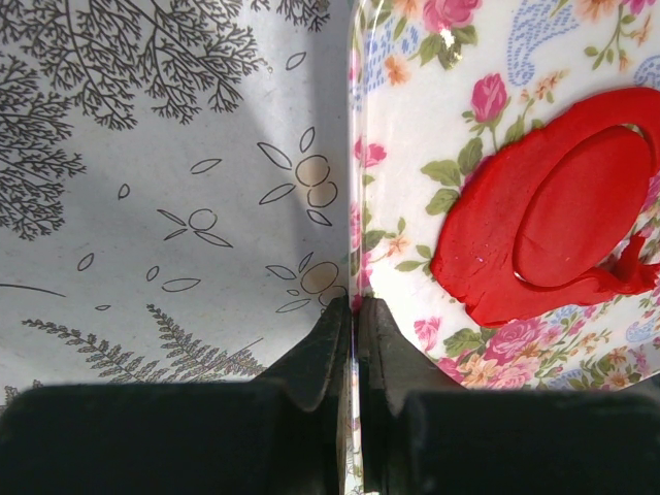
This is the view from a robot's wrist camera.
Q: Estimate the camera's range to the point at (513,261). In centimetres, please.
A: Estimated at 15.6 centimetres.
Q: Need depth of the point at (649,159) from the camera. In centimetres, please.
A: Depth: 15.3 centimetres.
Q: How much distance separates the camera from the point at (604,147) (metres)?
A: About 0.140 metres.
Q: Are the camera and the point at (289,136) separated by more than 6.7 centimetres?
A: Yes.
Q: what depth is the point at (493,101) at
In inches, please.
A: 4.8 inches or so.
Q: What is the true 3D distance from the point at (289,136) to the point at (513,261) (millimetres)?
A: Roughly 94 millimetres in a straight line.
